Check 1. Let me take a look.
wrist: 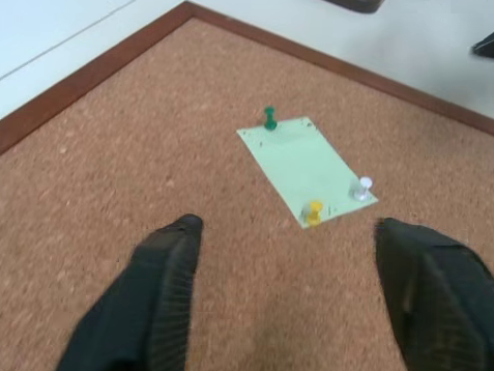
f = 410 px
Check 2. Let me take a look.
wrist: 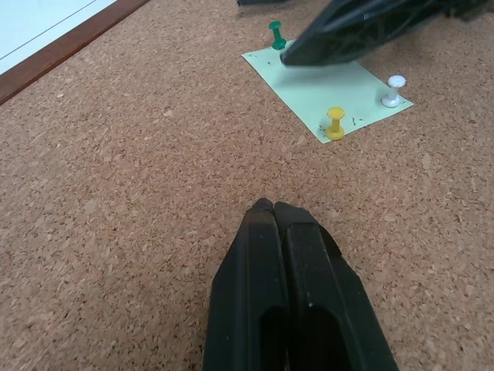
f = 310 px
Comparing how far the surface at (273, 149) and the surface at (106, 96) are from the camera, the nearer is the surface at (273, 149).
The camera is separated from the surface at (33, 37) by 0.204 m.
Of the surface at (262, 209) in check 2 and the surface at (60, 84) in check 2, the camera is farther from the surface at (60, 84) in check 2.
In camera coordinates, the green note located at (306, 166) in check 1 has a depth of 0.229 m.
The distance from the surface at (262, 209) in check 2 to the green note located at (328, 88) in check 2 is 0.082 m.
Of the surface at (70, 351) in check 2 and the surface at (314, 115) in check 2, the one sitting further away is the surface at (314, 115) in check 2.
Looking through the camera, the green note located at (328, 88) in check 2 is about 0.146 m away.
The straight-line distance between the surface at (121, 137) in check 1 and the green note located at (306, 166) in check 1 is 0.102 m.
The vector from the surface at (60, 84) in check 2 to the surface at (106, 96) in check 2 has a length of 0.028 m.
